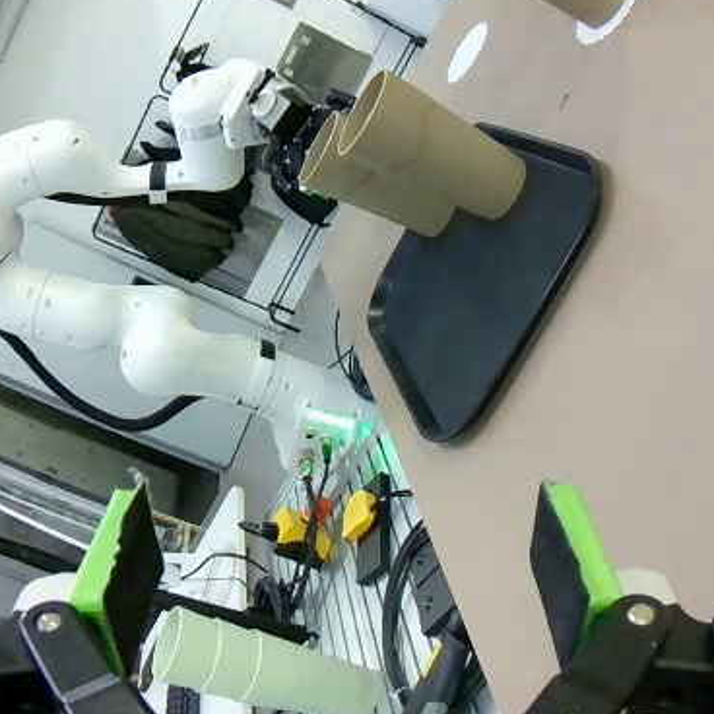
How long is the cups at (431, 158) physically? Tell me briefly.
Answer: I make the cups at (431, 158) about 6.7 inches.
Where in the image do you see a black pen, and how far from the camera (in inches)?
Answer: No black pen in view, so I can't say.
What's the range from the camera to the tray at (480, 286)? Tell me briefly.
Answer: Looks like 24.2 inches.
